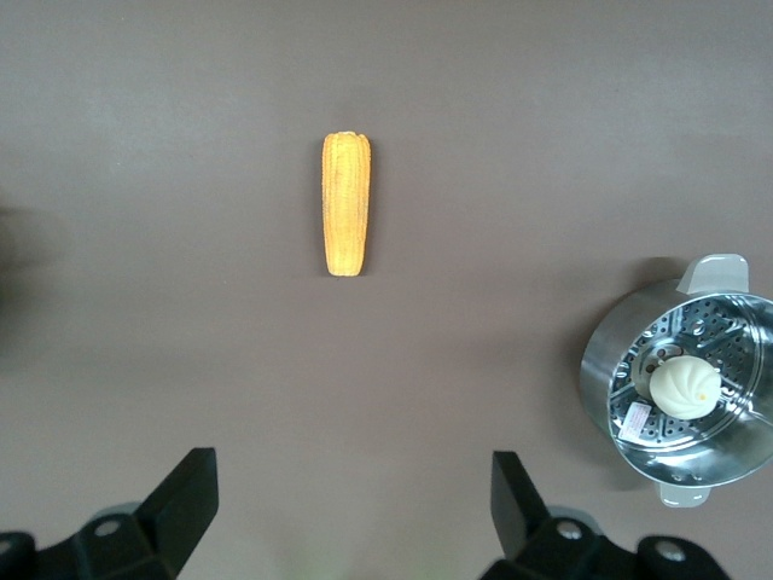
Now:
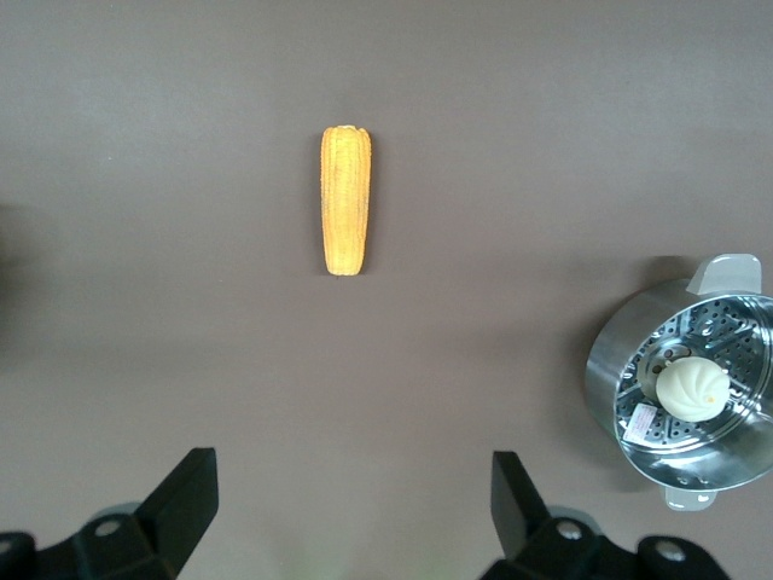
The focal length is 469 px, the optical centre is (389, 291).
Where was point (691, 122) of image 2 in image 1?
[679, 128]
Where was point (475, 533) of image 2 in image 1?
[473, 532]
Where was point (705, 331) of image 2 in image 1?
[697, 331]
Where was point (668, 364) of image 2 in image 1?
[661, 363]
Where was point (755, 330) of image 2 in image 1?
[745, 329]
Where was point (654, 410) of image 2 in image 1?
[648, 408]
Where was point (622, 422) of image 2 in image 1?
[617, 421]
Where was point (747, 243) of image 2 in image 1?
[735, 245]
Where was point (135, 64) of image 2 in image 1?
[145, 74]
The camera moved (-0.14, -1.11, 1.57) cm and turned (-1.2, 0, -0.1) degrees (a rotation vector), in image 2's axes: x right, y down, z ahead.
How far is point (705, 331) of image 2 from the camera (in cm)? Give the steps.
Match in image 1: (697, 331)
Lens distortion: small
With the camera's turn undone = (697, 331) rotated by (1.2, 0, 0.1) degrees = (696, 322)
Disparity in x = 696 − 705 = -9 px, too small to triangulate
Depth ≈ 56.9 cm
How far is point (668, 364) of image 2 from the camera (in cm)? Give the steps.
Match in image 1: (661, 363)
Lens distortion: small
With the camera's turn undone = (661, 363) rotated by (1.2, 0, 0.1) degrees = (660, 353)
Disparity in y = 353 − 364 = -11 px
Pixels from centre = 353 − 291 = 62 px
Depth = (focal length × move down − pixels from centre × move ahead) / disparity = (469 × (-1.11) − 62 × 1.57) / (-11) = (-520.59 − 97.34) / (-11) = -617.93 / (-11) = 56.2 cm
